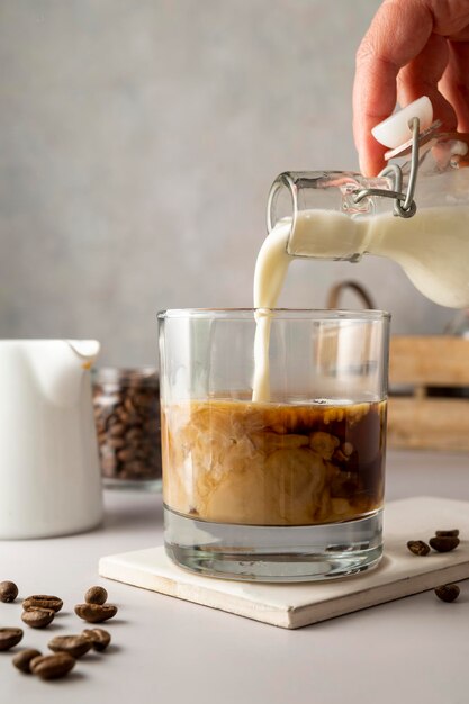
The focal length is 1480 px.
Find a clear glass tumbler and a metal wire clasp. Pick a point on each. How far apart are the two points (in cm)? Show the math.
Clear glass tumbler: at (273, 444), depth ≈ 49.2 cm
Metal wire clasp: at (397, 180), depth ≈ 51.6 cm
Offset across the image ≈ 10.0 cm
Depth offset = 51.6 - 49.2 = 2.4 cm
Distance = √(offset across the image² + depth offset²) = √(10.0² + 2.4²) = 10.3 cm
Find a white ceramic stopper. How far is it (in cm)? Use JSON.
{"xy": [403, 123], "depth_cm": 53.8}
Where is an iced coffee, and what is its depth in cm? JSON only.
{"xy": [272, 460], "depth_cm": 49.3}
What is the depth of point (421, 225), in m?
0.536
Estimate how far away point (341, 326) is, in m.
0.506
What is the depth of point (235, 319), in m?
0.500
